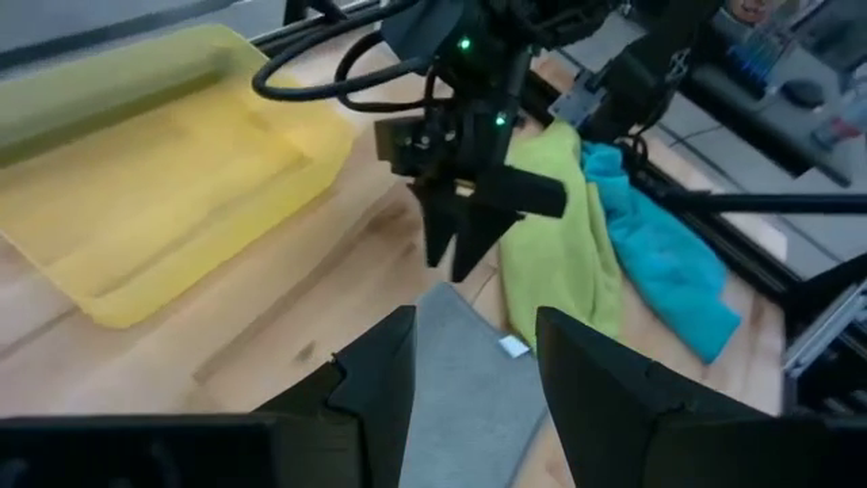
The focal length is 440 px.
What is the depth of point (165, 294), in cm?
32.8
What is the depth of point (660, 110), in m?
0.56
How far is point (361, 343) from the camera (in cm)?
8.2
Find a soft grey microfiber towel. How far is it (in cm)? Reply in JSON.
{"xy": [480, 411], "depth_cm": 37.4}
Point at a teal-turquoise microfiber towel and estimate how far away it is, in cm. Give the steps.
Pixel: (672, 266)
Edge pixels: (584, 172), (731, 335)
Span in the image = √((731 - 584)² + (335 - 172)²) = 219 px
Real span ≈ 25.6 cm
Distance = focal length × real span / span in the image = 440 × 25.6 / 219 = 51.4 cm
